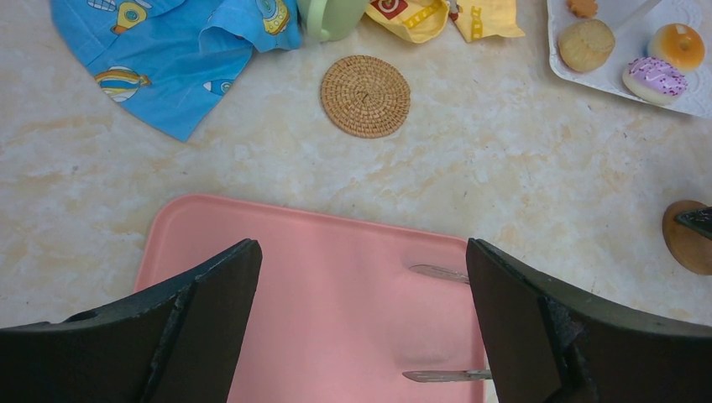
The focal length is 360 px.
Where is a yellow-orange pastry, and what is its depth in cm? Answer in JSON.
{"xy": [587, 39], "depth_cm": 43.0}
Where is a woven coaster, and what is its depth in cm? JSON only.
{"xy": [364, 86], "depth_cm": 39.1}
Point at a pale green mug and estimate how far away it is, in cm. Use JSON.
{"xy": [332, 17], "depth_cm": 35.9}
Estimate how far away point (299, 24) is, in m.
0.397
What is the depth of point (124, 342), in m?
0.066
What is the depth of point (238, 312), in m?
0.124
